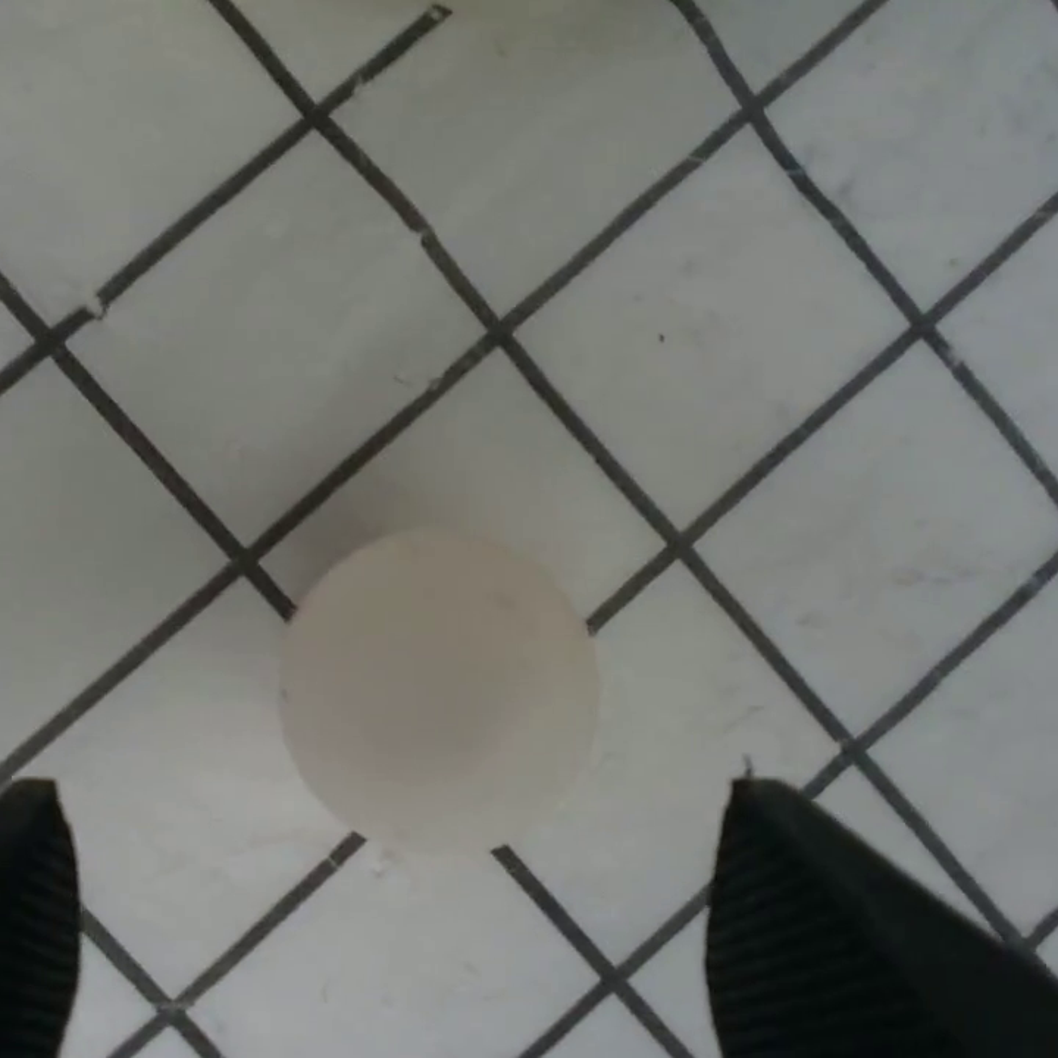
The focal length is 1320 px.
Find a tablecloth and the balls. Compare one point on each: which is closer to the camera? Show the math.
Tablecloth: pixel (745, 221), depth ≈ 18.9 cm
Balls: pixel (440, 692), depth ≈ 15.3 cm
Comparison: 15.3 < 18.9
Answer: balls
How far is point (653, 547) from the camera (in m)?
0.188
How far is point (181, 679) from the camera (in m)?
0.180
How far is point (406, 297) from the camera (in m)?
0.184
